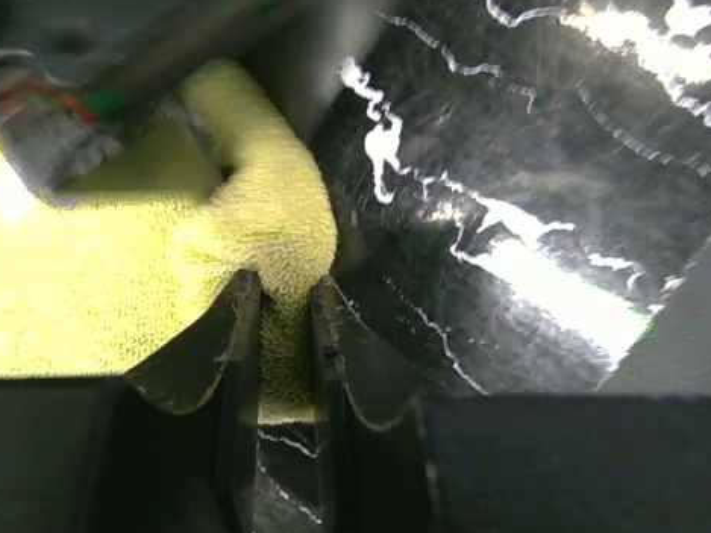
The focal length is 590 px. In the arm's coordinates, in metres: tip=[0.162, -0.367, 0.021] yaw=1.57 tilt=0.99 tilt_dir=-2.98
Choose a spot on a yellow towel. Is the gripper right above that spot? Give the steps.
Yellow towel: at (79, 289)
Going straight down, the gripper lands at: (288, 292)
Gap right in the image: about -0.064 m
Gap up in the image: about 0.000 m
Image right, in the arm's axes = (cos(yaw), sin(yaw)) = (cos(1.57), sin(1.57)) = (0.001, 1.000)
Image up, in the arm's axes = (-sin(yaw), cos(yaw)) = (-1.000, 0.001)
Move = gap right * image right + gap up * image up = -0.064 * (0.001, 1.000) + 0.000 * (-1.000, 0.001) = (0.000, -0.064) m
Target = tip + move = (0.162, -0.367) + (0.000, -0.064) = (0.162, -0.431) m
Length of the move = sqrt(0.000^2 + (-0.064)^2) = 0.064 m
Lined up (within 0.02 m)? 0.064 >= 0.02, so no
